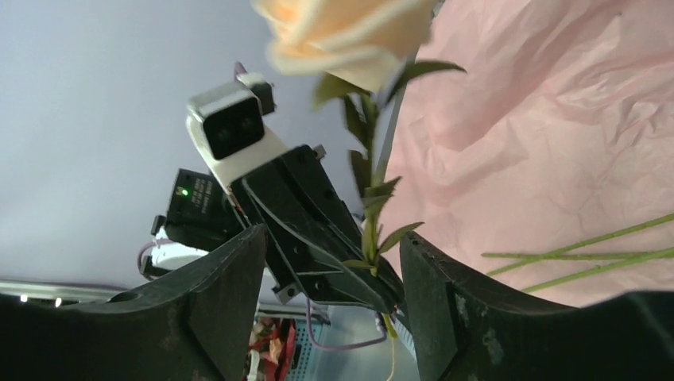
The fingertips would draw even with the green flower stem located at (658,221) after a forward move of 7.7 cm.
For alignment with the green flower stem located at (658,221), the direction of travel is right.
